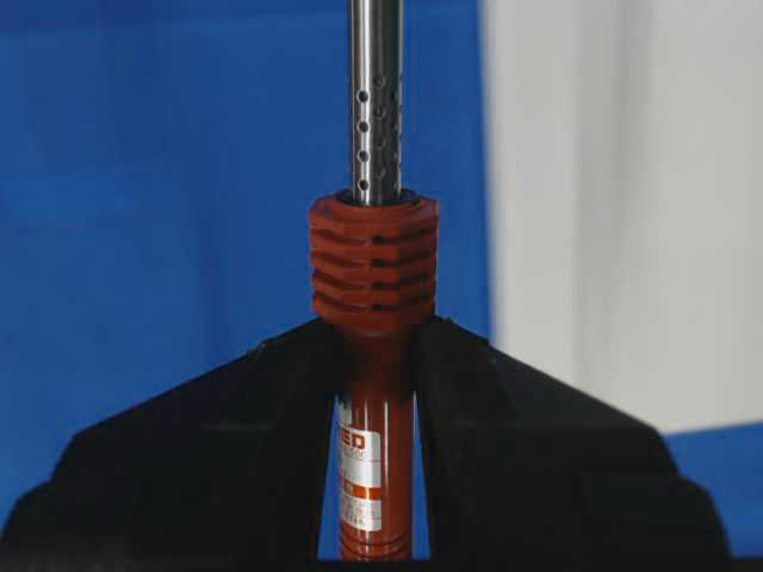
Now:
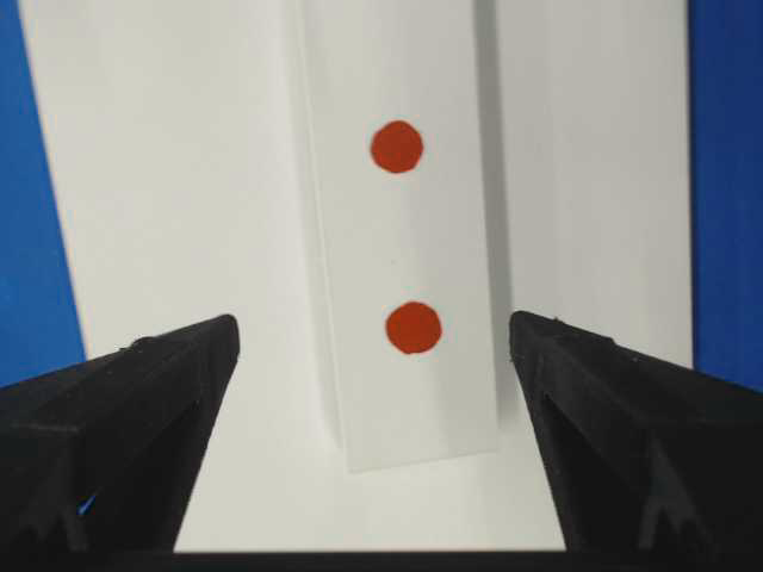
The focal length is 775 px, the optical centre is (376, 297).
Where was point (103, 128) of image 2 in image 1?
out of view
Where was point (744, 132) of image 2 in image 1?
out of view
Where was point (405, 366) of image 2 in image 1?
out of view
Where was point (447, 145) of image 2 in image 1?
out of view
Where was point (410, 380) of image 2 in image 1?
out of view
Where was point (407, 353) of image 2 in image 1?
out of view
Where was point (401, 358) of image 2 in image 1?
out of view
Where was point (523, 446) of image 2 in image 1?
out of view
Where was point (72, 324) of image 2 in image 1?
out of view
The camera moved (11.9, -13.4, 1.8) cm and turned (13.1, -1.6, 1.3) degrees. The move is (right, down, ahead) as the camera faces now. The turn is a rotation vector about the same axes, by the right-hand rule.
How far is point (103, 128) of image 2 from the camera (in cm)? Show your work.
Match in image 1: out of view, so can't triangulate
Depth by eye: about 26.3 cm
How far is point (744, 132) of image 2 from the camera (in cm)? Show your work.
Match in image 1: out of view, so can't triangulate
Depth by eye: about 29.1 cm
